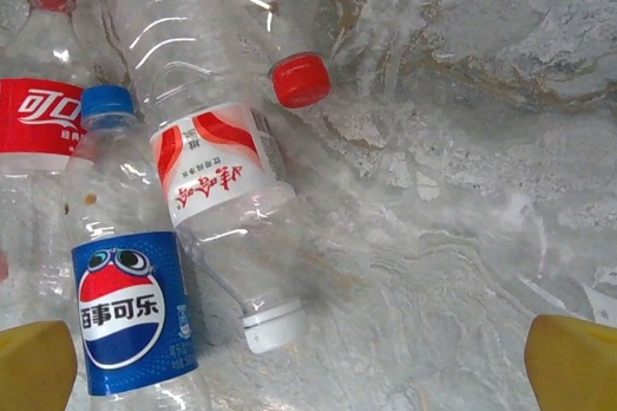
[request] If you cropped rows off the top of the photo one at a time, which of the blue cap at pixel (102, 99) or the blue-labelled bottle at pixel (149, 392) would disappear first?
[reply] the blue cap
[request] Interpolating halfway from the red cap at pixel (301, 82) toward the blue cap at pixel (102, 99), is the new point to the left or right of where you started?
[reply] left
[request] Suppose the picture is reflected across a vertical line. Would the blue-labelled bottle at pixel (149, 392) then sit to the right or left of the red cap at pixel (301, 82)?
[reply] right
